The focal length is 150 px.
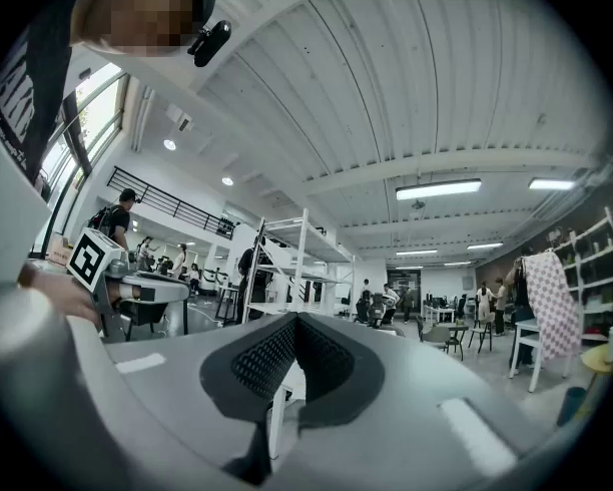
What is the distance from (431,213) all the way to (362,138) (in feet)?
8.023

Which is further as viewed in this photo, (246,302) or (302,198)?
(302,198)

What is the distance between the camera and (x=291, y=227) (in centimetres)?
154.2

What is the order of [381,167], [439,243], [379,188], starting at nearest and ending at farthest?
[381,167], [379,188], [439,243]

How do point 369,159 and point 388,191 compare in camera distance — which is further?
point 388,191

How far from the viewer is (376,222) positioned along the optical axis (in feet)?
11.541

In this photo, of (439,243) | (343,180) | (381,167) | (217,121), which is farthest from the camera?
(439,243)

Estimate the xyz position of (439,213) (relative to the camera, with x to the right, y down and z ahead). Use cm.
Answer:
(289.1, -66.0, 264.7)

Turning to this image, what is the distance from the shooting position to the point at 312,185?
2.295 metres

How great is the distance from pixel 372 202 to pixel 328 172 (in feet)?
3.764

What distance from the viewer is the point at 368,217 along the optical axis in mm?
3331

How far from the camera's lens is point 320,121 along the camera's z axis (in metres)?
1.355

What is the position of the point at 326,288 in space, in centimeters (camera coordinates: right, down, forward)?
(41.0, 89.1, 308.8)

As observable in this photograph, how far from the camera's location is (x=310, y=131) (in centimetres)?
149.7

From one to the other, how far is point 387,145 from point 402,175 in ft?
2.067

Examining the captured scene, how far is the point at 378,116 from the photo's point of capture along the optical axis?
1.179 m

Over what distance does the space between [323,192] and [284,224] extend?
4.650 feet

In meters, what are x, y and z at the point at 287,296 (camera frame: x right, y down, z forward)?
(-0.630, 1.744, 5.031)

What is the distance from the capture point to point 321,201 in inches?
115.99

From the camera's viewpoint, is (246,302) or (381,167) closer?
(246,302)

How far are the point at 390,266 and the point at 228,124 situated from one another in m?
6.236

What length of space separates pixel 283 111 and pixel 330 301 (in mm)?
3160

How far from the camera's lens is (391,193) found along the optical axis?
7.783 ft
